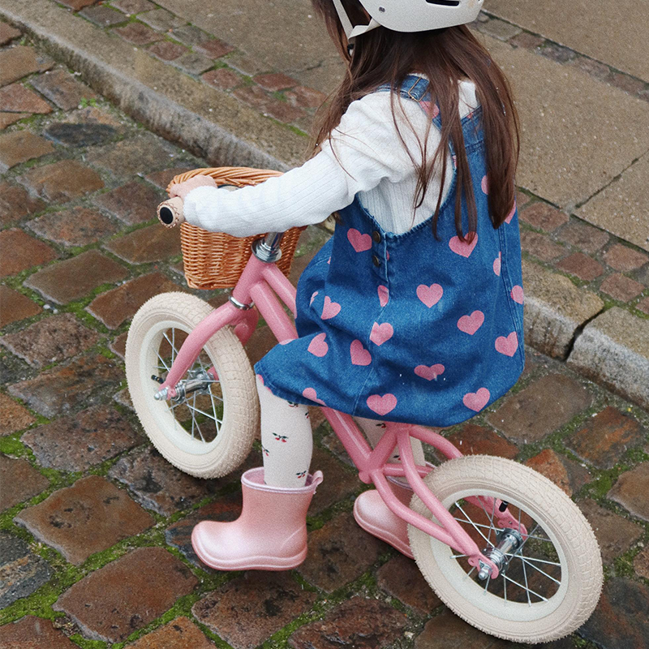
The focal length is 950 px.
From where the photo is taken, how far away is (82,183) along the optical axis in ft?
12.6

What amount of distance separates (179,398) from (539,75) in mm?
2613

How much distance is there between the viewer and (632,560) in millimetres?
2637

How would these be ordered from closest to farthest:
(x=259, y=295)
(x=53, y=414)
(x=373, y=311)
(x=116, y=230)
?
(x=373, y=311)
(x=259, y=295)
(x=53, y=414)
(x=116, y=230)

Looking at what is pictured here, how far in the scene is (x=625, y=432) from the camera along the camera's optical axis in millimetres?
3045

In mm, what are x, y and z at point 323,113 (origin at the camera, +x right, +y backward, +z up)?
(-3, -2062, 455)

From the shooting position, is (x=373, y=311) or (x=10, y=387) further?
(x=10, y=387)

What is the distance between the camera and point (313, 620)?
2.41m

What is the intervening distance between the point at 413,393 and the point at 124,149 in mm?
2411

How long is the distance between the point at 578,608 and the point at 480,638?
0.33 meters

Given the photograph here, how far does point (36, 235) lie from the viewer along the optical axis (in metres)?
3.56

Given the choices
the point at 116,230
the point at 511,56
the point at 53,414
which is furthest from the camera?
the point at 511,56

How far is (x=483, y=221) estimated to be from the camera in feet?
6.63

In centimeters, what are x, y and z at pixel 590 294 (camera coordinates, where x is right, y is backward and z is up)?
(94, -335, 11)

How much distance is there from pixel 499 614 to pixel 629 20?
362 cm

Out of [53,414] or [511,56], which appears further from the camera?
[511,56]

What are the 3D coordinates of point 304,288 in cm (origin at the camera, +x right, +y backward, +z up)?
(-5, -231, 9)

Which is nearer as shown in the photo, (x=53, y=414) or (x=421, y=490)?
(x=421, y=490)

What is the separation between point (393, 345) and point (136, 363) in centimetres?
105

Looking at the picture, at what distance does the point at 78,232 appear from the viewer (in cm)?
360

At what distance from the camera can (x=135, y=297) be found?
3.36 meters

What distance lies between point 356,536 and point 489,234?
1.02 meters

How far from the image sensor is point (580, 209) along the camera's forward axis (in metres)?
3.72
